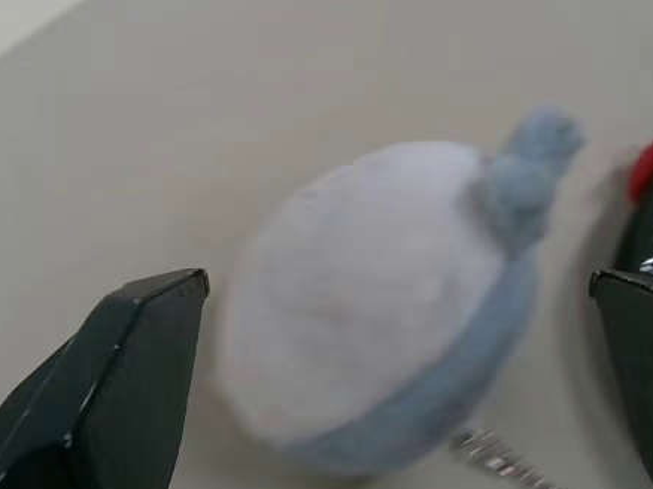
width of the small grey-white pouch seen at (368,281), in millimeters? 65 mm.
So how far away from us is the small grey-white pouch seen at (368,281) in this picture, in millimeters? 125 mm.
